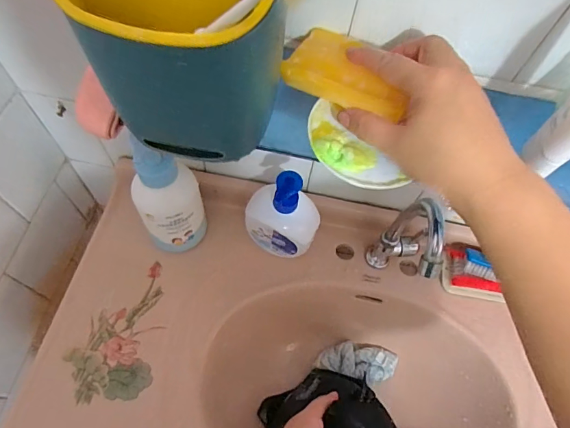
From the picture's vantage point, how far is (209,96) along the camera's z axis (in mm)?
257

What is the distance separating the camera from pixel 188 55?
233 millimetres

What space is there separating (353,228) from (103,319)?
14.45 inches

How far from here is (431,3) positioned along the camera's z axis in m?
0.32

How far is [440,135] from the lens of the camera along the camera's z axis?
25.4 centimetres

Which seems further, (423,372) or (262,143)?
(423,372)

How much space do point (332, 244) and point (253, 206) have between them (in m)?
0.15

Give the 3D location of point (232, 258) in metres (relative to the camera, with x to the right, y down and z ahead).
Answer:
(-0.076, 0.064, 0.575)

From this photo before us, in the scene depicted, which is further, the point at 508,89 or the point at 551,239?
the point at 508,89

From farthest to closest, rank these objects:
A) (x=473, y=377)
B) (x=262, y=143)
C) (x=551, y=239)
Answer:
(x=473, y=377) → (x=262, y=143) → (x=551, y=239)

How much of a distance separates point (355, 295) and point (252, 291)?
14.6 centimetres

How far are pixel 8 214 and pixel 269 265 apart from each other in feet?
1.17

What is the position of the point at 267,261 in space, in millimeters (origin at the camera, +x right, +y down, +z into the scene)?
(-25, 69, 574)

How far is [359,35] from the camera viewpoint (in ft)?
1.14

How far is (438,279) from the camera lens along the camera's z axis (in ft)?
1.88

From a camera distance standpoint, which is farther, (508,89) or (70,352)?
(70,352)

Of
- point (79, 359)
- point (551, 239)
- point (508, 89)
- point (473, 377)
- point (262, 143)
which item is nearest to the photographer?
point (551, 239)

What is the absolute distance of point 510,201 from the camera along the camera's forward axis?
23.5 cm

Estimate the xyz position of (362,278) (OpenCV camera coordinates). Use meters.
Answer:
(0.111, 0.092, 0.569)

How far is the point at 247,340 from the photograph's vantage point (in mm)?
545

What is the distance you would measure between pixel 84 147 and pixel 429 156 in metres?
0.59

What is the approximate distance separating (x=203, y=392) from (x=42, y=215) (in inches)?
14.22

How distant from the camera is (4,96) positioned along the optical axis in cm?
47.9
